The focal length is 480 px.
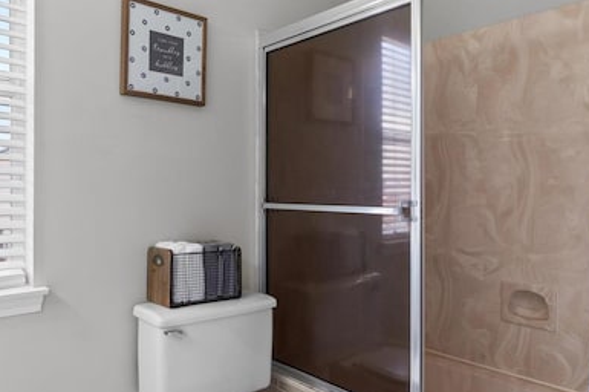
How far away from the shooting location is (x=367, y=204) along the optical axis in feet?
6.24

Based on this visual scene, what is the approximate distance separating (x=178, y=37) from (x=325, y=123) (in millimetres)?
698

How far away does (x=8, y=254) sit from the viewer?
4.93 ft

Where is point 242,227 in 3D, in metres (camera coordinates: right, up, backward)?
(-0.25, -0.15, -2.22)

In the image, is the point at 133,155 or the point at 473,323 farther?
the point at 473,323

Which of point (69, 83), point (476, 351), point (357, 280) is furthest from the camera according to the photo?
point (476, 351)

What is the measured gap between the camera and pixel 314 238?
212cm

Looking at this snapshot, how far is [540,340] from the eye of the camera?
7.32ft

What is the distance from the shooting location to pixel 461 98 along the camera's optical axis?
247 centimetres

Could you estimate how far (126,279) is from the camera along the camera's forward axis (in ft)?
5.88

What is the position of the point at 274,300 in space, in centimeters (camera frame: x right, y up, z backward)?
(-9, -44, -206)

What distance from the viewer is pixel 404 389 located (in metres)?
1.79

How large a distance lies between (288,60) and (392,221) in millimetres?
873

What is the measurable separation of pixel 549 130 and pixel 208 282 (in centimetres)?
156

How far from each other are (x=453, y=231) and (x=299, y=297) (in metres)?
0.84

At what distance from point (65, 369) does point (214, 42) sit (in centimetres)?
146

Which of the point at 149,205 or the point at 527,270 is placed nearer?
the point at 149,205

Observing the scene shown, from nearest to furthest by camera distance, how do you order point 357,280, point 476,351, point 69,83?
point 69,83, point 357,280, point 476,351

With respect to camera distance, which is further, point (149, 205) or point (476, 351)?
point (476, 351)

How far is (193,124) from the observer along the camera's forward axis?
2.02 m

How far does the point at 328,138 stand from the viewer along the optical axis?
6.69 feet

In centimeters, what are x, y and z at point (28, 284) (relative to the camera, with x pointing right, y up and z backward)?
(-91, -30, -154)

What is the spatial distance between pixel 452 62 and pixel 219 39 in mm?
1138
